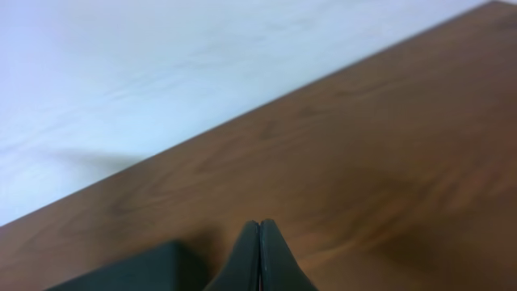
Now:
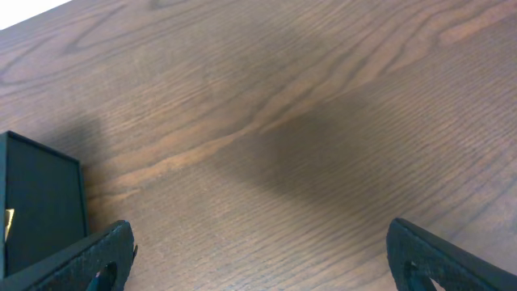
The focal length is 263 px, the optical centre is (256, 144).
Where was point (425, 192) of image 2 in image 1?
out of view
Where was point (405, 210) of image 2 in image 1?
out of view
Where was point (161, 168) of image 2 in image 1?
hidden
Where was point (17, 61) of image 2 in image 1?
[167, 177]
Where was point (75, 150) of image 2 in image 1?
[203, 251]
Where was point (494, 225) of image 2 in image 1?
out of view
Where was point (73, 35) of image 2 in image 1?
[205, 158]
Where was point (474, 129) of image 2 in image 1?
out of view
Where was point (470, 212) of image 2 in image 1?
out of view
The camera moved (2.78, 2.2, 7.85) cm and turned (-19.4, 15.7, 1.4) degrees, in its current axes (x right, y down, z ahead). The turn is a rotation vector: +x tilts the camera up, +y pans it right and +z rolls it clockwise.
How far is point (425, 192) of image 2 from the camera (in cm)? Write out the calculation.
In image 1: out of view, so can't triangulate
Depth by eye: about 23.2 cm
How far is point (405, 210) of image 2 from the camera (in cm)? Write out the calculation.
In image 1: out of view, so can't triangulate
Depth by eye: about 22.8 cm
